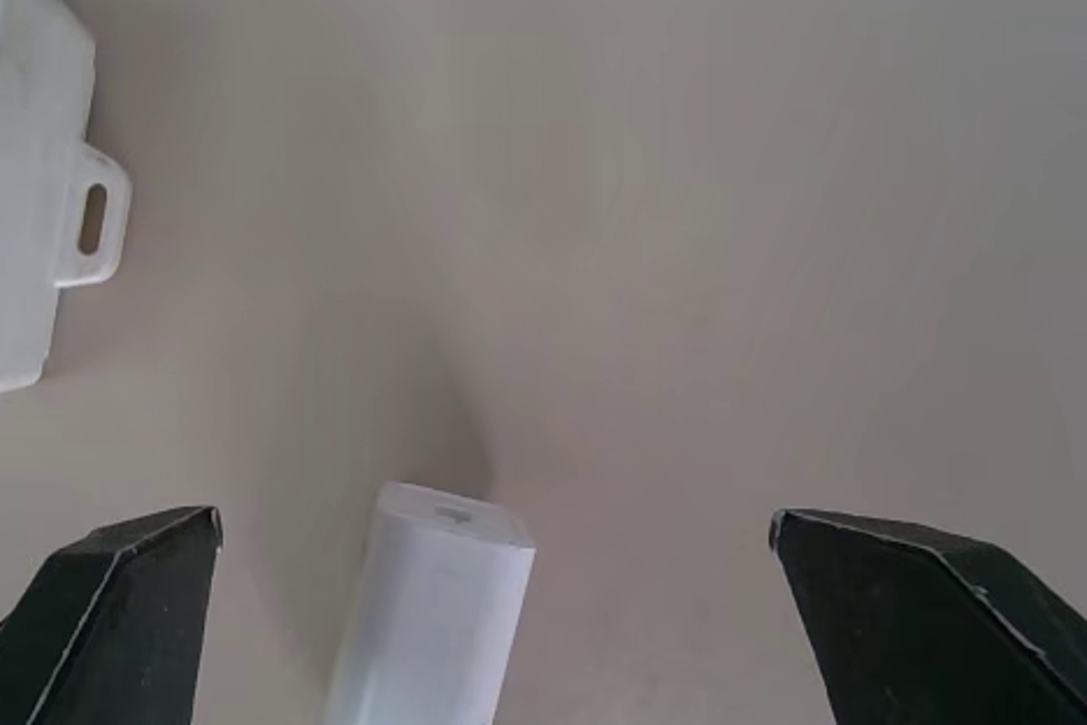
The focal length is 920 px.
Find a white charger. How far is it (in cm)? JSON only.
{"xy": [421, 665], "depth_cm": 13.7}
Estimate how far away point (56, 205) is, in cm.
14.6
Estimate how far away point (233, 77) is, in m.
0.158
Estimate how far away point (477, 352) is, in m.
0.165
